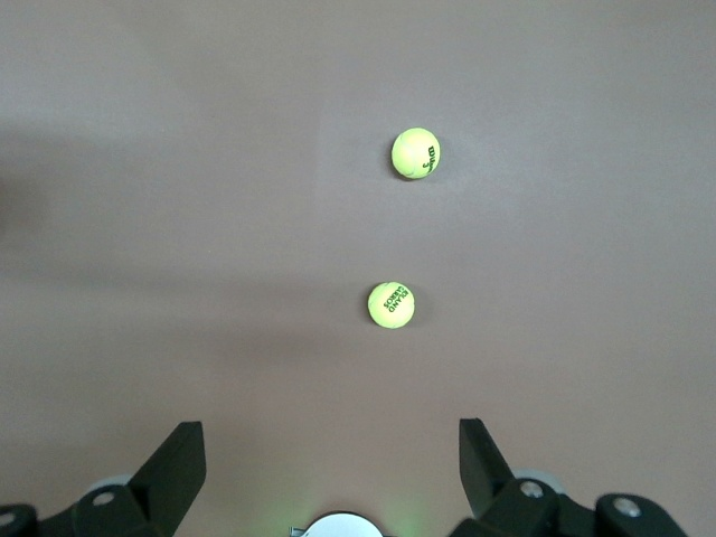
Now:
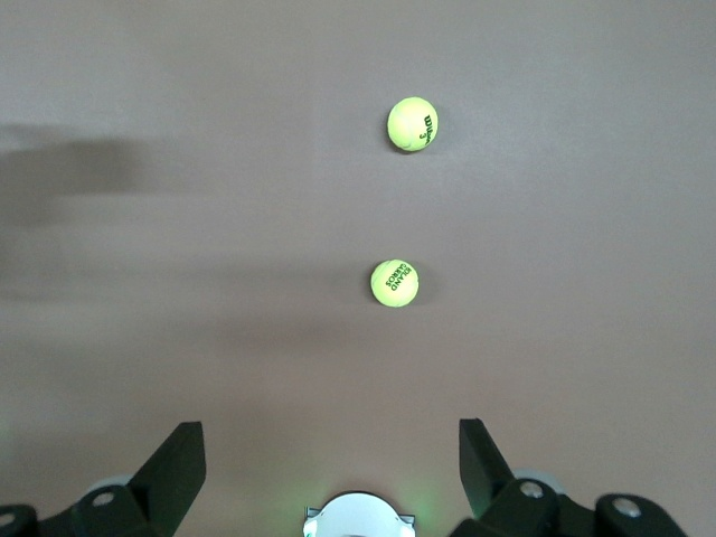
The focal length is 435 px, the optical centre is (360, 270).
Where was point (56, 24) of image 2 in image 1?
[70, 35]
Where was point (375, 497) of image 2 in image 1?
[361, 517]
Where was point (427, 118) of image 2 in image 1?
[431, 148]
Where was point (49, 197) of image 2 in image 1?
[48, 203]
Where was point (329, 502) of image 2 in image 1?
[314, 523]
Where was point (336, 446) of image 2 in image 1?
[324, 465]
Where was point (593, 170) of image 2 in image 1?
[582, 205]
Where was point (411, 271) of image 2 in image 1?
[408, 294]
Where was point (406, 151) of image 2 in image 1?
[408, 178]
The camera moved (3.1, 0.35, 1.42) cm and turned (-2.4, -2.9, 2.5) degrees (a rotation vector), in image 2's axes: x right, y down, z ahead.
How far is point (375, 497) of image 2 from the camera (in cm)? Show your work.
In image 1: (361, 517)
Lens distortion: small
Without the rotation = (361, 517) rotated by (2.4, 2.9, -2.5) degrees = (393, 493)
Shift in x = 393 - 375 = 18 px
Pixels from centre = 393 - 360 = 33 px
Depth = (focal length · move right - pixels from centre · move ahead) / shift = (435 · 3.1 - 33 · 1.42) / 18 = (1348.5 - 46.86) / 18 = 1301.64 / 18 = 72.3 cm
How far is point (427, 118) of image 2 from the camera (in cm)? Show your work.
In image 1: (431, 148)
Lens distortion: small
Without the rotation = (431, 148) rotated by (2.4, 2.9, -2.5) degrees = (449, 123)
Shift in x = 449 - 427 = 22 px
Pixels from centre = 449 - 360 = 89 px
Depth = (focal length · move right - pixels from centre · move ahead) / shift = (435 · 3.1 - 89 · 1.42) / 22 = (1348.5 - 126.38) / 22 = 1222.12 / 22 = 55.6 cm
